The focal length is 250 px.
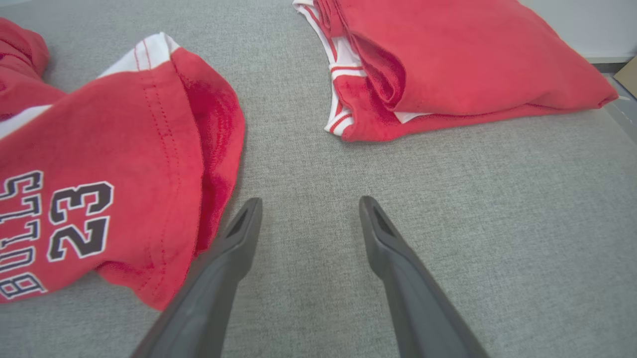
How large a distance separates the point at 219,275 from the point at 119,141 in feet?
0.30

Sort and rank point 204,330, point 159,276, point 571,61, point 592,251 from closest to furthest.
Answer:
point 204,330 < point 159,276 < point 592,251 < point 571,61

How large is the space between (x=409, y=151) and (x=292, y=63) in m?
0.11

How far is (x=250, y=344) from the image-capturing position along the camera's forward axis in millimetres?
108

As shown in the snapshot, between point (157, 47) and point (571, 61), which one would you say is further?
point (571, 61)

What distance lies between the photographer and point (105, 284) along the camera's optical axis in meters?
0.12

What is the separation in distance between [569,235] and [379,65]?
0.15 metres

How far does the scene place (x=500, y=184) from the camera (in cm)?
14.5

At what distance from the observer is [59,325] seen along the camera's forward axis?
10.8 cm

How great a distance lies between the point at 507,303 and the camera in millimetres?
118

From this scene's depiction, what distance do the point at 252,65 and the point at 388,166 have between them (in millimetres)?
124

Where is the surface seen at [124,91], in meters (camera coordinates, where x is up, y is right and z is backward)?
(0.050, -0.091, -0.111)

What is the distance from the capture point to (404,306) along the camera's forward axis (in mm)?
66

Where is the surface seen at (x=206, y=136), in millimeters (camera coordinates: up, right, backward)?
(33, -61, -131)

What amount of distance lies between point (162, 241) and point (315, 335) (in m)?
0.08

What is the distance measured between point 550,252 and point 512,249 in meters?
0.02

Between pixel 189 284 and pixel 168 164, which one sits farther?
pixel 168 164

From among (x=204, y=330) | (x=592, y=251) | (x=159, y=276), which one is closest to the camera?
(x=204, y=330)

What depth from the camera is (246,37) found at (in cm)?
19.5

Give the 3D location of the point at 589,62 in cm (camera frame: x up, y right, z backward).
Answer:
(11.4, 22.8, -19.1)

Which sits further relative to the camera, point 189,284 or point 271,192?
point 271,192

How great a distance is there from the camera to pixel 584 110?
173 millimetres

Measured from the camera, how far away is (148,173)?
11.6 cm
